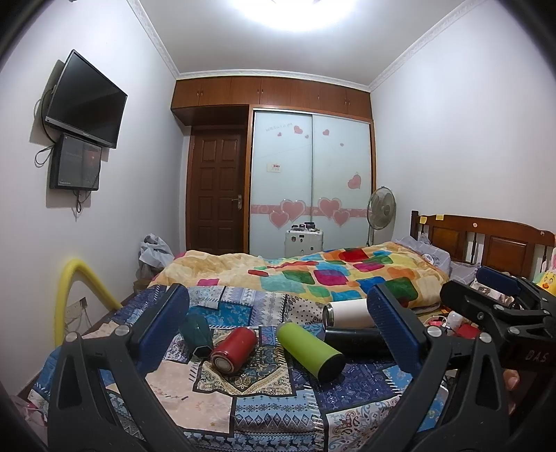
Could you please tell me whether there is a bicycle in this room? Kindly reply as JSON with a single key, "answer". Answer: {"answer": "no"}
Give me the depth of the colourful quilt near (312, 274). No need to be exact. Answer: Roughly 39 inches.
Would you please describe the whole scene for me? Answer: This is a bedroom with white walls, a brown wooden door, a wall-mounted screen and tall cupboards with pink heart decorations. In the foreground, several cup-like objects in colours such as red and lime green lie on a blue patchwork cloth between the dark fingers of a gripper. A brightly coloured quilt and a standing fan can be seen further back.
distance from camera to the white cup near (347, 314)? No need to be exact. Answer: Roughly 18 inches.
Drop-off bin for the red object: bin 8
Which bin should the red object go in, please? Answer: Bin 8
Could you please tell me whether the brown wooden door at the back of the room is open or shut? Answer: The brown wooden door is shut.
